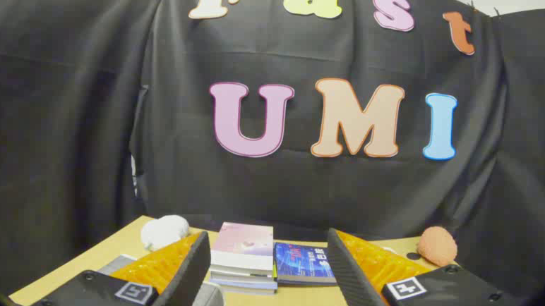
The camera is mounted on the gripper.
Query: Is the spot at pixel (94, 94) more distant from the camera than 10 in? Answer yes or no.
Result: yes
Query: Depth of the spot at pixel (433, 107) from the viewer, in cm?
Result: Depth: 77.8 cm.
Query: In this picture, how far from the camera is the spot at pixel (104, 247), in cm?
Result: Roughly 52.6 cm.
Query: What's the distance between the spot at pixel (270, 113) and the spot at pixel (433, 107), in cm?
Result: Straight line: 68.1 cm.
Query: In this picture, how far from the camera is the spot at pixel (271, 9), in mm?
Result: Its depth is about 754 mm.
